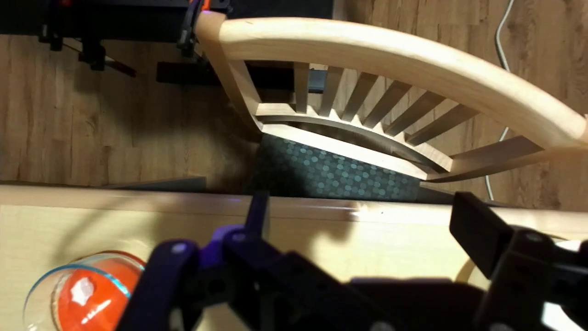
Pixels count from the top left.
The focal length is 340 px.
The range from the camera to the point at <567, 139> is 36.9 centimeters.
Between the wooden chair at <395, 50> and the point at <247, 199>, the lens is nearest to the wooden chair at <395, 50>.
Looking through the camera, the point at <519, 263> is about 9.6 centimeters away.
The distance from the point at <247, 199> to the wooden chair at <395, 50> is 27.5 centimeters.
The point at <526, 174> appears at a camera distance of 125.8 centimeters.
